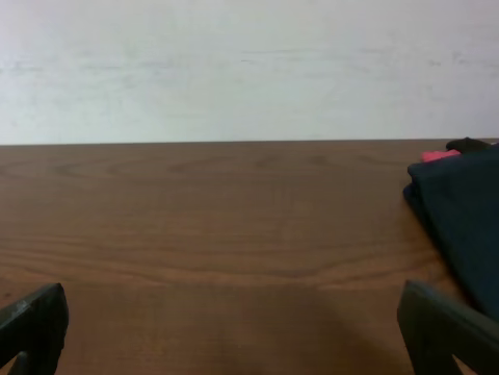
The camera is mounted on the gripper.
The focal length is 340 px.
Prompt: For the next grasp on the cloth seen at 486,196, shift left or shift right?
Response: right

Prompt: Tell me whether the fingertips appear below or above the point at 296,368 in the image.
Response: above

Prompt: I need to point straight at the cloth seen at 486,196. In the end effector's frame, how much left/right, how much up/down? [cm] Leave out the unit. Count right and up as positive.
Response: (26.2, -8.1)

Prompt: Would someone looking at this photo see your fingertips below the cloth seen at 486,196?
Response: yes

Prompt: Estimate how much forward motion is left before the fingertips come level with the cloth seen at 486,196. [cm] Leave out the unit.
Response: 23.8

